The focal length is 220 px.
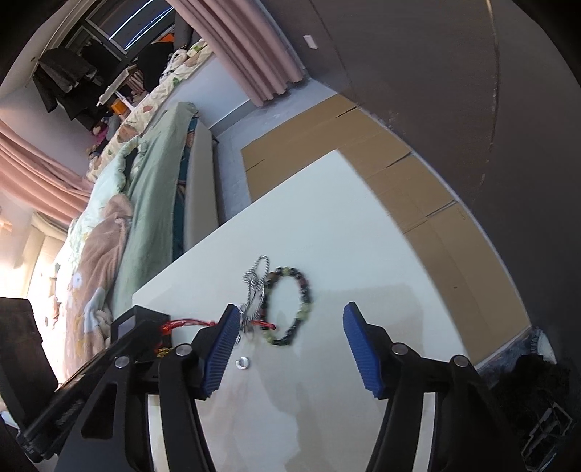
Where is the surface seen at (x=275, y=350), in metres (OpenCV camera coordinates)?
(-0.013, 0.094, 0.190)

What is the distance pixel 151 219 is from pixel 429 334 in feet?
2.114

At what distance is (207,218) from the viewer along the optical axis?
81.5cm

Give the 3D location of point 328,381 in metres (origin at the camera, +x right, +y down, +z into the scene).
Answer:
(0.031, 0.108, 0.156)

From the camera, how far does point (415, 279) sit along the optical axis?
0.502 feet

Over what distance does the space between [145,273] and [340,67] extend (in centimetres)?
112.2

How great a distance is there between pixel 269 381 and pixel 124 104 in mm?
2001

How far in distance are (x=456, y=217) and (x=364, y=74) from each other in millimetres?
629

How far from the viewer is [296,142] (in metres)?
1.029

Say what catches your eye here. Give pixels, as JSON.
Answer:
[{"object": "small silver ring", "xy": [242, 362]}, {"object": "silver ball chain", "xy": [254, 280]}, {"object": "red cord", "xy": [190, 321]}]

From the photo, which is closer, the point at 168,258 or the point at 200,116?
the point at 168,258

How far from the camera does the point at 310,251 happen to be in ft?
0.700

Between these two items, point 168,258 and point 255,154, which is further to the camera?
point 255,154

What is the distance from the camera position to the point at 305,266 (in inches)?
8.24

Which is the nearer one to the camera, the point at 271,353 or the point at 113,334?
the point at 271,353

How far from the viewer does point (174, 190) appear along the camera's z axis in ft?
2.278

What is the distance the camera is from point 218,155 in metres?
1.378

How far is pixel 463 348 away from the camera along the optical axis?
0.366 ft
